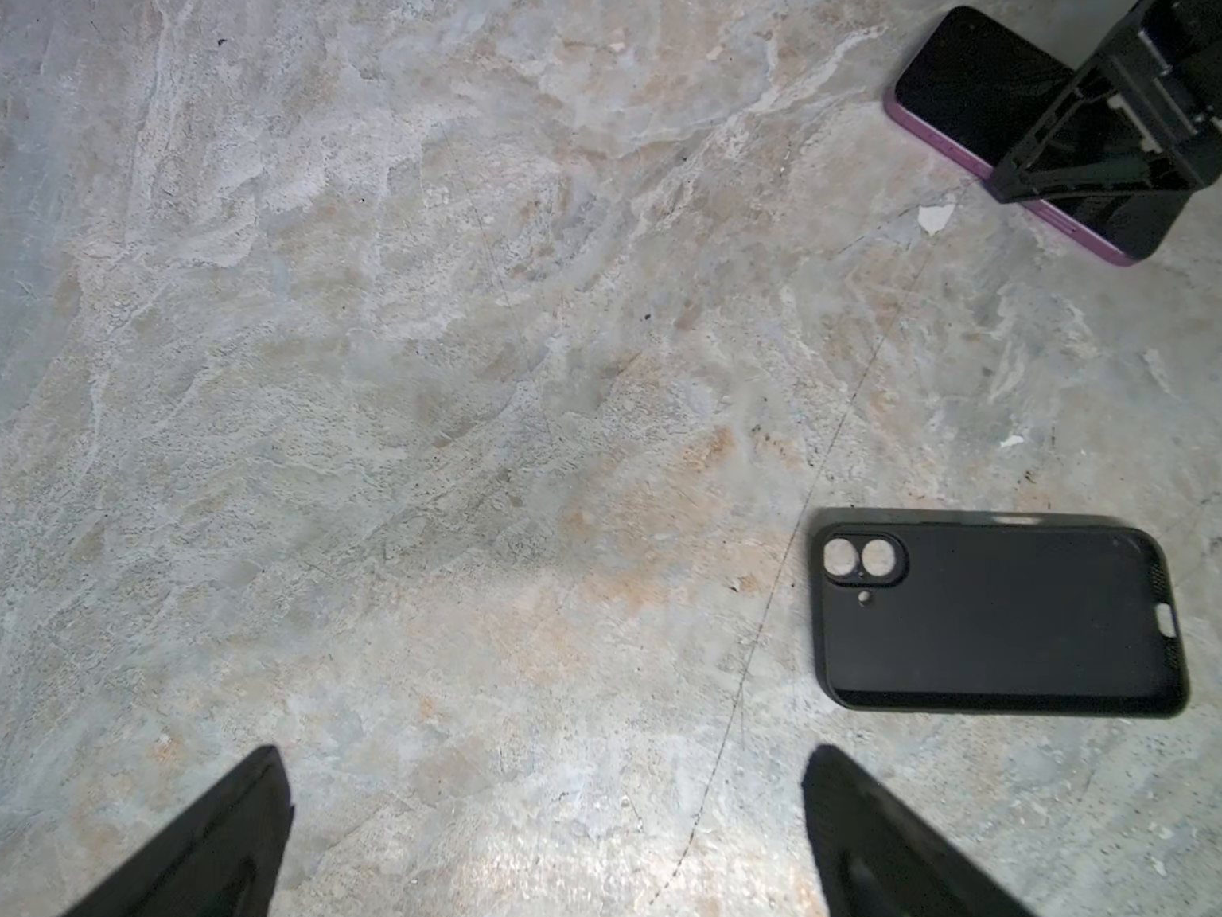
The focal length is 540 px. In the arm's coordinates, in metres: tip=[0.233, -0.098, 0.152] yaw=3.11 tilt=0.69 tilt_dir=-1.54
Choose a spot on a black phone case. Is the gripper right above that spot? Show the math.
Black phone case: at (1010, 615)
Going straight down, the gripper lands at: (550, 667)
Gap right in the picture ≈ 0.204 m
Gap up in the picture ≈ 0.020 m
Picture right, in the arm's axes = (cos(yaw), sin(yaw)) = (cos(3.11), sin(3.11)) = (-1.000, 0.032)
Picture up, in the arm's axes = (-sin(yaw), cos(yaw)) = (-0.032, -1.000)
Move = gap right * picture right + gap up * picture up = 0.204 * (-1.000, 0.032) + 0.020 * (-0.032, -1.000) = (-0.205, -0.013) m
Goal = tip + move = (0.233, -0.098) + (-0.205, -0.013) = (0.028, -0.111) m
Length of the move = sqrt((-0.205)^2 + (-0.013)^2) = 0.205 m
Lined up (within 0.02 m)? 0.205 >= 0.02, so no
